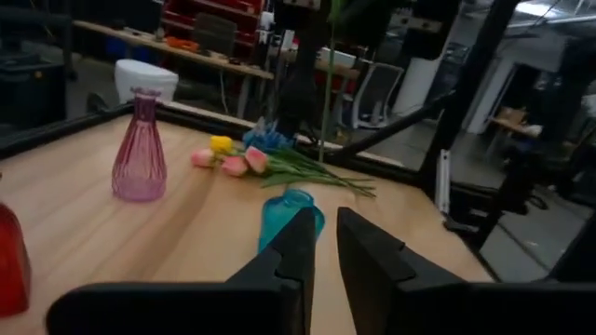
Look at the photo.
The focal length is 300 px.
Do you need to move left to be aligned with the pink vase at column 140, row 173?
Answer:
Yes.
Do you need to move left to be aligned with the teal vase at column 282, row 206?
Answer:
Yes.
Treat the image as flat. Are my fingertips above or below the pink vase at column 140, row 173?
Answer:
Below.
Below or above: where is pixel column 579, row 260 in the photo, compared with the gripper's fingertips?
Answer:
Below.
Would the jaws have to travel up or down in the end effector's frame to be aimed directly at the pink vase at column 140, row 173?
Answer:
Down.
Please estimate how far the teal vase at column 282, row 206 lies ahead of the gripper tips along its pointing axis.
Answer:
18.9 centimetres.
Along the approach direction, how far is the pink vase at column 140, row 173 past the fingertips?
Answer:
26.6 centimetres.
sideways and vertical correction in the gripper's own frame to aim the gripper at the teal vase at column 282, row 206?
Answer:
2.9 centimetres left, 8.8 centimetres down.
